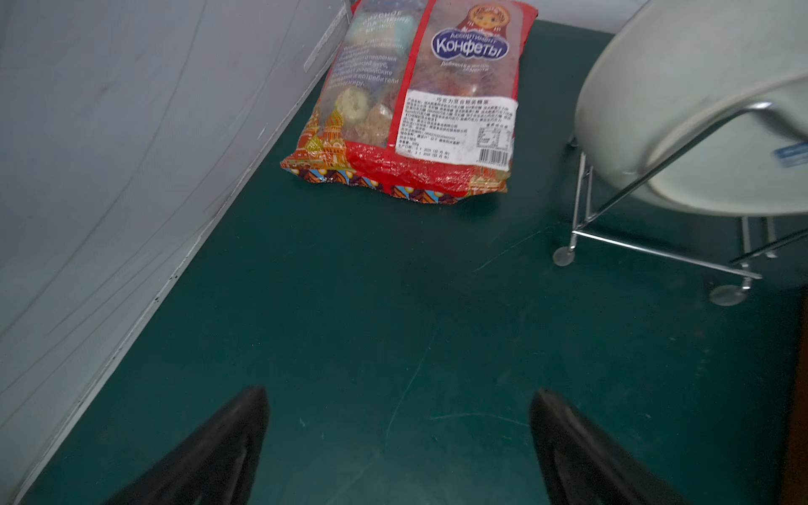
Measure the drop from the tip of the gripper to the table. The tips are 124 mm up.
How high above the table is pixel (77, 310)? Its height is 16 mm.
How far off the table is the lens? It's 231 mm up.
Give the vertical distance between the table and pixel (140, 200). It's 29 mm up.
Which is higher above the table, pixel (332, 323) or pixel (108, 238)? It's pixel (108, 238).
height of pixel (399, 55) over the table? Its height is 50 mm.
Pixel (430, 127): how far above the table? It's 39 mm up.
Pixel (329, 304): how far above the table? Its height is 0 mm.
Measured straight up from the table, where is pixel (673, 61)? Its height is 138 mm.
